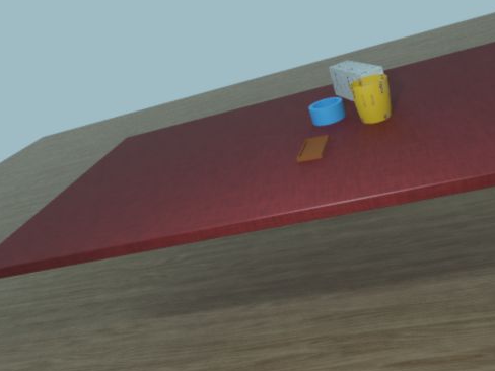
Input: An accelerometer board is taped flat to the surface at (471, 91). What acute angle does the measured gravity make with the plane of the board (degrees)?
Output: approximately 90°
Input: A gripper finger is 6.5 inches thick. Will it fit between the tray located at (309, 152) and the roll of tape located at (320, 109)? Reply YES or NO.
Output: NO
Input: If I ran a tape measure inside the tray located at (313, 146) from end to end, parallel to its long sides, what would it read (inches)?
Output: approximately 4.5 inches
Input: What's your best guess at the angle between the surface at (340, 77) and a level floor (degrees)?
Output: approximately 90°
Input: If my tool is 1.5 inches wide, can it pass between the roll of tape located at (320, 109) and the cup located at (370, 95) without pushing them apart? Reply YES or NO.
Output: YES
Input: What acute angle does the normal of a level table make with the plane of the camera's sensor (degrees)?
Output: approximately 23°
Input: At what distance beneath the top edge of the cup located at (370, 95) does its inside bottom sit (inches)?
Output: approximately 4.0 inches
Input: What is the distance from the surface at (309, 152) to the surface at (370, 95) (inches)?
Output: approximately 8.6 inches
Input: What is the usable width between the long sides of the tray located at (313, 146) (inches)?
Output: approximately 2.2 inches
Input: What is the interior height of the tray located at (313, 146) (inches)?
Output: approximately 0.3 inches
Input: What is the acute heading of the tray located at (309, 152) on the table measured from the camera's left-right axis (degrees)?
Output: approximately 71°
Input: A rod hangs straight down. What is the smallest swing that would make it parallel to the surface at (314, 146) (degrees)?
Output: approximately 90°
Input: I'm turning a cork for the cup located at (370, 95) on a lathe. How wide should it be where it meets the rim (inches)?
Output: approximately 3.8 inches
